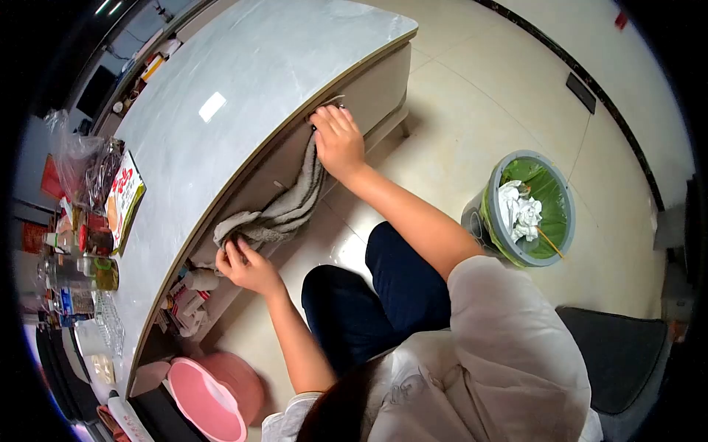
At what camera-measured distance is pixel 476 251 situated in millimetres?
282

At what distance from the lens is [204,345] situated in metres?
0.652

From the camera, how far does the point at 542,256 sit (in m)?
0.391

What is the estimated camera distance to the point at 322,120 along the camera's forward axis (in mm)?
294

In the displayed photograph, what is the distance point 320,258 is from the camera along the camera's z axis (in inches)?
26.82

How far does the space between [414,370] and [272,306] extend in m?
0.233

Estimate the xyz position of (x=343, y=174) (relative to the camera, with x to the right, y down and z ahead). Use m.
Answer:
(-0.020, -0.089, 0.347)

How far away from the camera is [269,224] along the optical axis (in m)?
0.387

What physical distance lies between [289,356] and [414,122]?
2.540ft

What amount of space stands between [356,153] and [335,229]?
404 millimetres

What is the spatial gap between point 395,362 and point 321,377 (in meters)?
0.137

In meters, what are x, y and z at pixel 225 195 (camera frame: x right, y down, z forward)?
(-0.191, -0.052, 0.290)

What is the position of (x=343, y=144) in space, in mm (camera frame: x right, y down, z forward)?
(-18, -123, 307)

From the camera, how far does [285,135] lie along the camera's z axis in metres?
0.303

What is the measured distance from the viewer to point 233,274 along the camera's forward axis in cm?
30.3

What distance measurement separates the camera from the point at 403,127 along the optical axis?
0.724 metres
